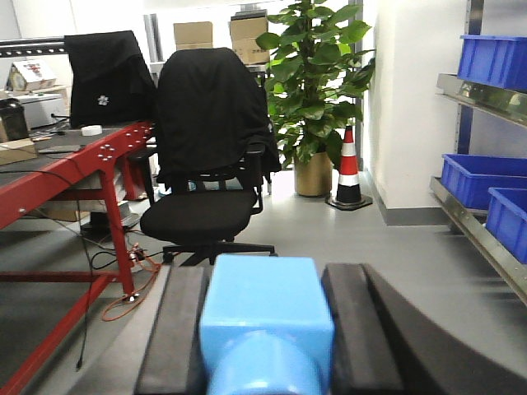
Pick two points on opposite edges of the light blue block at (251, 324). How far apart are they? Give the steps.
Real size ≈ 2.7 cm
Endpoints: (200, 324), (333, 324)
Apparent size = 333 − 200 = 133 px
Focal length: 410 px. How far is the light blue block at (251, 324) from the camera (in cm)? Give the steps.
Depth = focal length × real size ÷ apparent size = 410 × 2.7 ÷ 133 = 8.3 cm
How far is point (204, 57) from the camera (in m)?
1.997
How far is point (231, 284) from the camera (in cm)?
9.4
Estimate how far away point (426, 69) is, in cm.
207.6
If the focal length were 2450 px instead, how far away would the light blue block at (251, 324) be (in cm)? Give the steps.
Depth = focal length × real size ÷ apparent size = 2450 × 2.7 ÷ 133 = 49.7 cm
